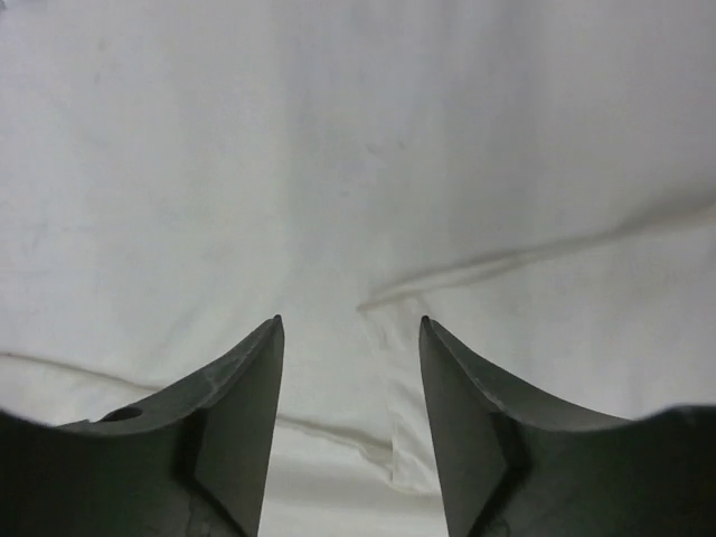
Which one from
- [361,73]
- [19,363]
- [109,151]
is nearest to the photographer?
[361,73]

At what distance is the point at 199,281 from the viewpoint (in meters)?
0.248

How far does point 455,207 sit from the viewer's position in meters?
0.192

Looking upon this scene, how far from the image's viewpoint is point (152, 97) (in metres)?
0.230

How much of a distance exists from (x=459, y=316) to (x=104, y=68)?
0.753ft

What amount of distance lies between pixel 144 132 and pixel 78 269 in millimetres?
106

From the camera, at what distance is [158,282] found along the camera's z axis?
0.848 feet

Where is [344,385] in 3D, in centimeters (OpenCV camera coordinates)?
(-0.6, 6.2, 23.3)

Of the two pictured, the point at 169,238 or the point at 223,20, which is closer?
the point at 223,20

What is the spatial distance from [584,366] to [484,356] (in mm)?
42

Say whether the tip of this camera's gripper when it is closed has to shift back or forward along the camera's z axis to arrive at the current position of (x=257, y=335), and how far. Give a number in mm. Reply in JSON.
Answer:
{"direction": "back", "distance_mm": 20}

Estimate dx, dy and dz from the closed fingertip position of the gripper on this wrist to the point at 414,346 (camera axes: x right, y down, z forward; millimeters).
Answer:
(31, 17, 65)

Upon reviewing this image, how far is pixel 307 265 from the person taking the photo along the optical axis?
0.223 metres

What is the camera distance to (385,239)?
20.6 cm

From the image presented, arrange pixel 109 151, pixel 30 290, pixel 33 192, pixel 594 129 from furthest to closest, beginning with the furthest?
pixel 30 290 → pixel 33 192 → pixel 109 151 → pixel 594 129

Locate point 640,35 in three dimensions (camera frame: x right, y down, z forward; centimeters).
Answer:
(10.3, -8.5, 15.7)

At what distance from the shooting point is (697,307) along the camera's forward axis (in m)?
0.171

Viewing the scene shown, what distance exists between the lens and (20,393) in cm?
33.1

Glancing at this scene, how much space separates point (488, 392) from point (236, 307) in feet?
0.602

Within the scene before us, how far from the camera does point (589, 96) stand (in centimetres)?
16.6

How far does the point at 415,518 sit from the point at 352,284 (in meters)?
0.135

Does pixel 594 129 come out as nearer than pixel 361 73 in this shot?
Yes

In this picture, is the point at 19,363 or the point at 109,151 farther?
the point at 19,363

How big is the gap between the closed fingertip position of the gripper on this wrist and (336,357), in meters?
0.086

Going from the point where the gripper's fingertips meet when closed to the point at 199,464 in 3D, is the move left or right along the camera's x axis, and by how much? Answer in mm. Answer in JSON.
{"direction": "left", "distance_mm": 24}

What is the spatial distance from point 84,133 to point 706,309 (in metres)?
0.321

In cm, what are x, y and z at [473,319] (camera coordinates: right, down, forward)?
(5.4, 2.3, 20.2)
